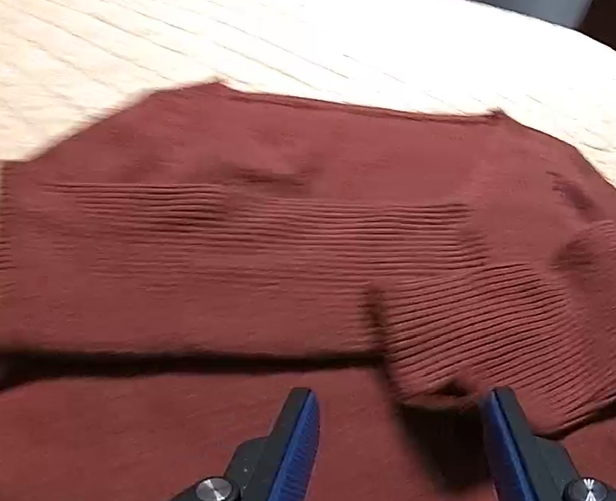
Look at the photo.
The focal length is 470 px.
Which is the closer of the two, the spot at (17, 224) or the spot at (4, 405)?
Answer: the spot at (4, 405)
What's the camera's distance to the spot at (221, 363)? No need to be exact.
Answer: 0.16 m
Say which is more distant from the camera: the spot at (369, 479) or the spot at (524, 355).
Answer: the spot at (524, 355)
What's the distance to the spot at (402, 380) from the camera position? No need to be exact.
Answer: 0.16 m
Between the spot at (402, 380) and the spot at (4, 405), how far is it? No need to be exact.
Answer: 0.15 m
